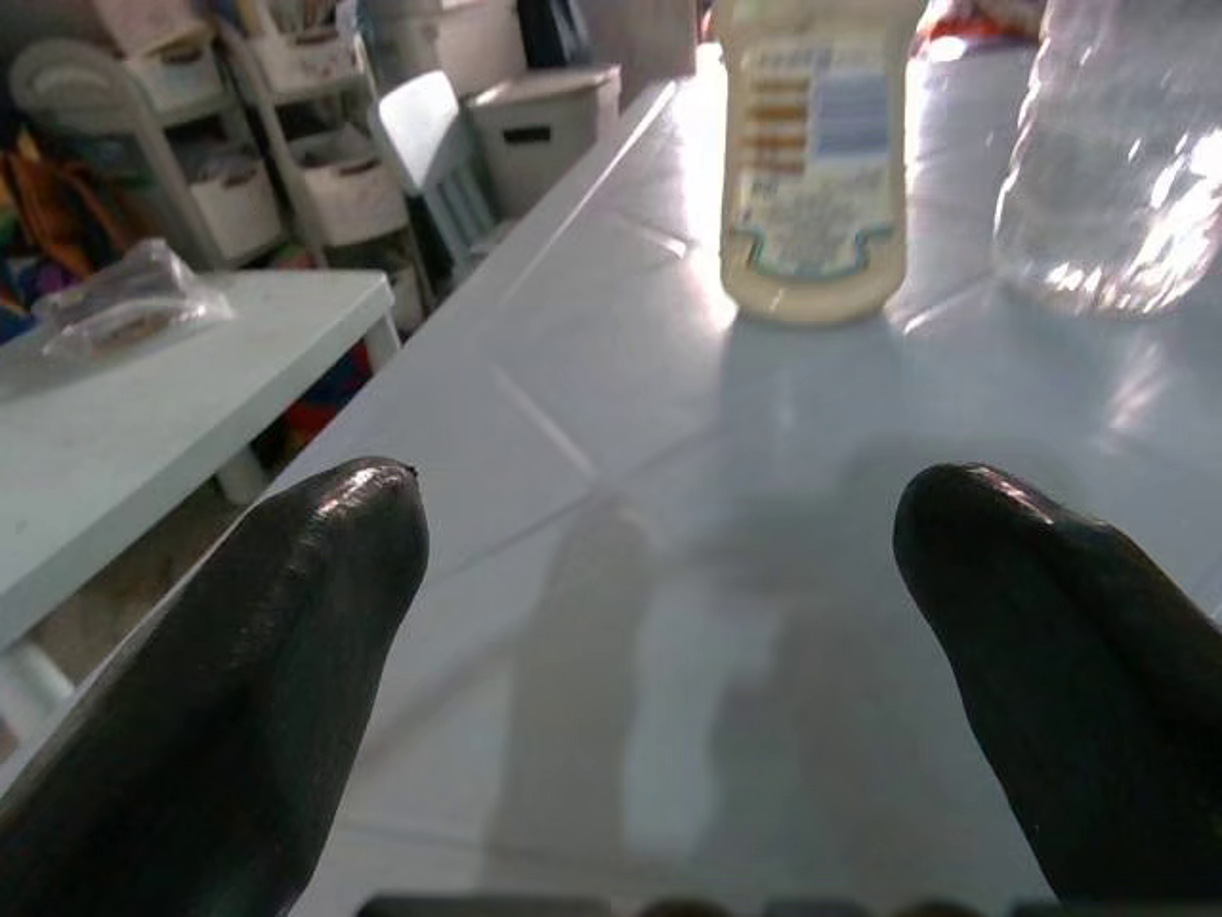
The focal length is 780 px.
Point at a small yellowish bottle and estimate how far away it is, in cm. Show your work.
Pixel: (814, 155)
Edge pixels: (722, 163), (904, 163)
Apparent size = 904 − 722 = 182 px
Actual size ≈ 5.4 cm
Depth = focal length × actual size / apparent size = 780 × 5.4 / 182 = 23.1 cm
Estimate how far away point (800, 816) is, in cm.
12.1
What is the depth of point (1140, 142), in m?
0.213
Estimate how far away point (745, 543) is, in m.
0.173
